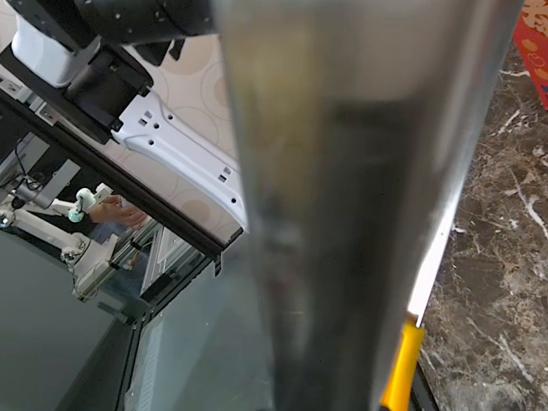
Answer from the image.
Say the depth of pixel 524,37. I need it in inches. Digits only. 16.2
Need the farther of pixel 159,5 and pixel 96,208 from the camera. pixel 96,208
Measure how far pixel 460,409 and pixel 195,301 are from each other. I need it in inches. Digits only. 23.1
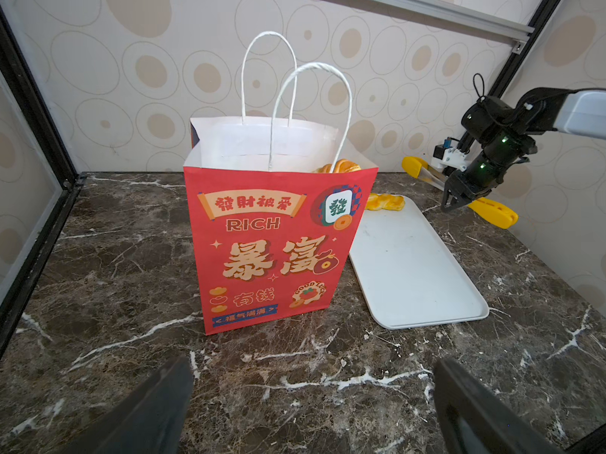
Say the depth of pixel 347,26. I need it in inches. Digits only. 23.4
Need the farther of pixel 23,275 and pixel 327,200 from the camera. pixel 23,275
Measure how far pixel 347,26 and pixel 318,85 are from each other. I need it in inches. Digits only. 5.3
